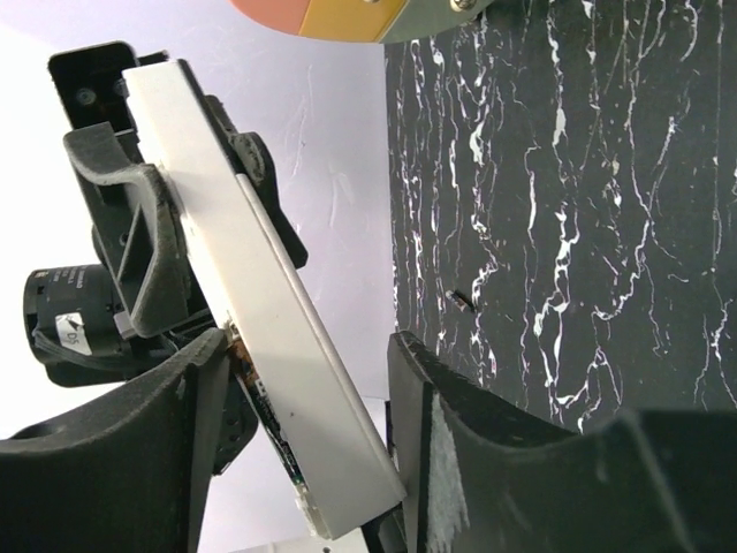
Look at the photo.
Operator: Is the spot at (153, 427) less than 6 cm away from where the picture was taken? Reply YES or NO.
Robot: NO.
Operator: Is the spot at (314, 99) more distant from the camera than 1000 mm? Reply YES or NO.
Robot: NO.
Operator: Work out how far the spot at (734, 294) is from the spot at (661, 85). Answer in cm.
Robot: About 12.9 cm.
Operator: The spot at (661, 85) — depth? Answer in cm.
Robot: About 30.9 cm.
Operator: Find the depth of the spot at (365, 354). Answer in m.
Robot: About 0.792 m.
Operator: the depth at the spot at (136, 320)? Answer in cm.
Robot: About 18.0 cm.
